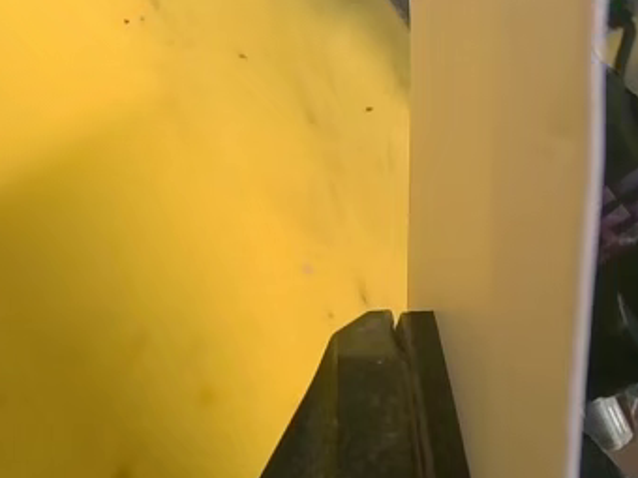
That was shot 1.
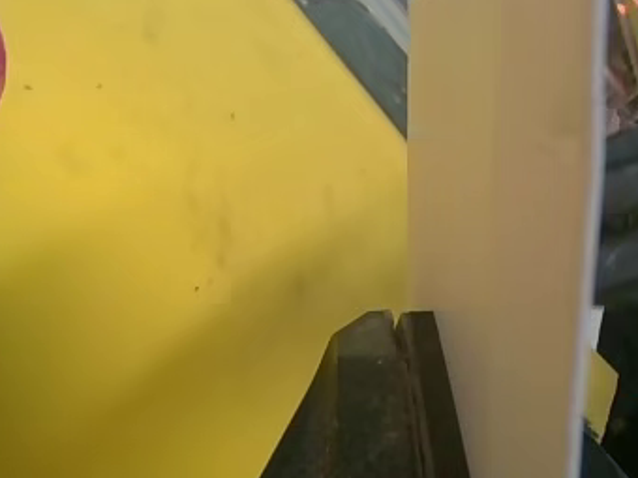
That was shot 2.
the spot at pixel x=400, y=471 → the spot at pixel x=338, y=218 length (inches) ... 9.0
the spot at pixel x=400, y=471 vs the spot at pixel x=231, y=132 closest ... spot at pixel x=400, y=471
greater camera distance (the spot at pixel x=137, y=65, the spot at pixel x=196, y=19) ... spot at pixel x=196, y=19
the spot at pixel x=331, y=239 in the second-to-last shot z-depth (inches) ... 8.7
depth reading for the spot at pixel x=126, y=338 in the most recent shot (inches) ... 7.2
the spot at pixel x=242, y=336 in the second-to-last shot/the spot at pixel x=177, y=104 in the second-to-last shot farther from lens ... spot at pixel x=177, y=104 in the second-to-last shot
